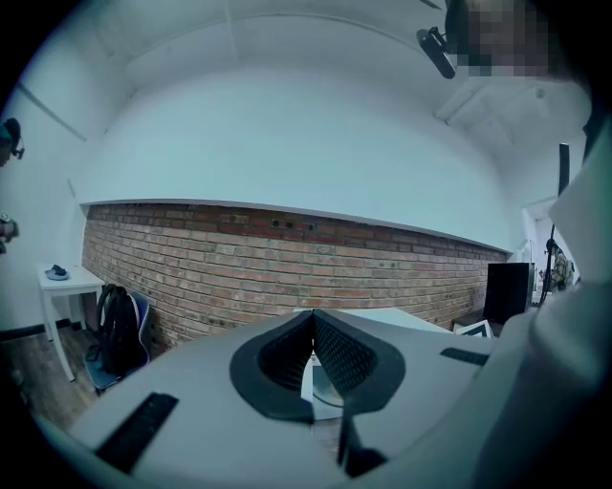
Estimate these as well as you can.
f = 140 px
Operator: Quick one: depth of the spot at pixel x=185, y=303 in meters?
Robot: approximately 0.672 meters
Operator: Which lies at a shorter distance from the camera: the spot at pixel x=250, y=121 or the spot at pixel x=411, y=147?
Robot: the spot at pixel x=250, y=121
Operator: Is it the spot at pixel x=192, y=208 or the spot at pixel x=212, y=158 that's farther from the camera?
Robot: the spot at pixel x=192, y=208
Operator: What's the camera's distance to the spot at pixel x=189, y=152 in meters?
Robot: approximately 0.627 meters
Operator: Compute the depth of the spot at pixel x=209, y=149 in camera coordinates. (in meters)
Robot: approximately 0.644 meters
